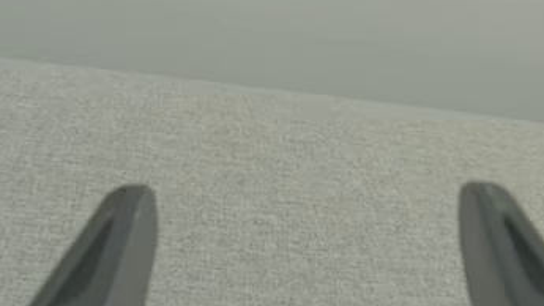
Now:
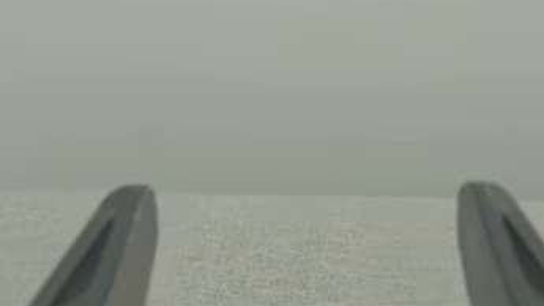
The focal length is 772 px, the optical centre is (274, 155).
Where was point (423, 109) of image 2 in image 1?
[295, 1]
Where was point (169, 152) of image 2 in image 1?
[13, 20]
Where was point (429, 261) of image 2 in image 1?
[266, 151]
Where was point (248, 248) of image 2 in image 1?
[64, 120]
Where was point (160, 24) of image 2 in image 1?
out of view
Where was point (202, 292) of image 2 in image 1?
out of view
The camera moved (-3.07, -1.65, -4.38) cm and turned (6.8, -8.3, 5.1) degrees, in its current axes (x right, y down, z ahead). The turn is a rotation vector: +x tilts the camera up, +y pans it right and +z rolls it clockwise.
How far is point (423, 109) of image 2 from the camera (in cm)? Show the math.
Same point in image 1: (295, 1)
Lens distortion: small
Corrected for the turn = (295, 1) rotated by (-6.8, 8.3, -5.1) degrees = (397, 87)
Shift in x = 397 − 423 = -26 px
Pixels from centre = 397 − 274 = 123 px
Depth = (focal length × move right − pixels from centre × move ahead) / shift = (772 × (-3.07) − 123 × (-4.38)) / (-26) = (-2370.04 − (-538.74)) / (-26) = -1831.3 / (-26) = 70.4 cm
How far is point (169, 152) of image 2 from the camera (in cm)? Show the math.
Same point in image 1: (13, 20)
Lens distortion: small
Corrected for the turn = (13, 20) rotated by (-6.8, 8.3, -5.1) degrees = (129, 134)
Shift in x = 129 − 169 = -40 px
Pixels from centre = 129 − 274 = -145 px
Depth = (focal length × move right − pixels from centre × move ahead) / shift = (772 × (-3.07) − (-145) × (-4.38)) / (-40) = (-2370.04 − 635.1) / (-40) = -3005.14 / (-40) = 75.1 cm
